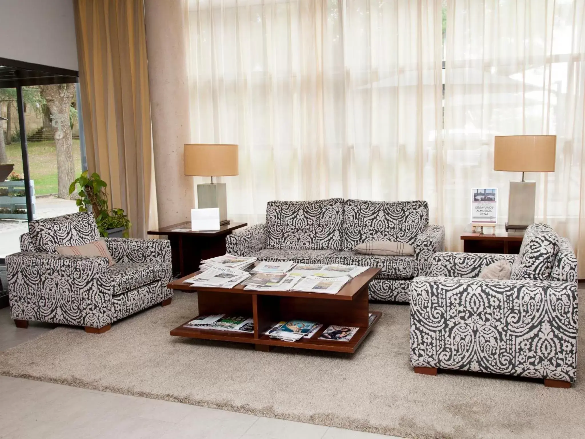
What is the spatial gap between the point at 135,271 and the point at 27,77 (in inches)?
113

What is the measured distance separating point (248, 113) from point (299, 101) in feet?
1.88

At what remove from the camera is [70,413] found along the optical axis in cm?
294

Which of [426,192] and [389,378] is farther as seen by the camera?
[426,192]

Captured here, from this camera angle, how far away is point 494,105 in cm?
532

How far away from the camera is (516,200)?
4762 millimetres

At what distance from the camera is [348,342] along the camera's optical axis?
3.47 meters

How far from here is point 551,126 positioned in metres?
5.18

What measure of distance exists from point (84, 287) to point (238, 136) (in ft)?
8.57

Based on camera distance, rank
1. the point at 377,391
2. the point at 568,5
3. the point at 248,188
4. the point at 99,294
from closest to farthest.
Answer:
the point at 377,391
the point at 99,294
the point at 568,5
the point at 248,188

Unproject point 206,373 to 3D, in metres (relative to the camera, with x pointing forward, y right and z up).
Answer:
(3.34, -0.50, -0.91)

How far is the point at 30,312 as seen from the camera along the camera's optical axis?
4281 millimetres

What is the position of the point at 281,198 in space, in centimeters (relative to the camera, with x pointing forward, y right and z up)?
(605, -11, 22)

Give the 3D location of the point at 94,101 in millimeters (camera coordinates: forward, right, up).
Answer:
(6461, -2244, 1341)

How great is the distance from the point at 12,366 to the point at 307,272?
1.96 meters

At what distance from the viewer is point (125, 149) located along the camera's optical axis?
6.39m

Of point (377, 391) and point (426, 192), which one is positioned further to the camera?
point (426, 192)

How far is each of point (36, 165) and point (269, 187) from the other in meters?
2.50

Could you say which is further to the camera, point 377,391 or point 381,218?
point 381,218

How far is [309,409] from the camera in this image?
113 inches

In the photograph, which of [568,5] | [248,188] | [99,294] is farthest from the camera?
[248,188]

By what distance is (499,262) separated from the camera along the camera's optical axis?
3484mm

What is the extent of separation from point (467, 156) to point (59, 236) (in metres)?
3.70
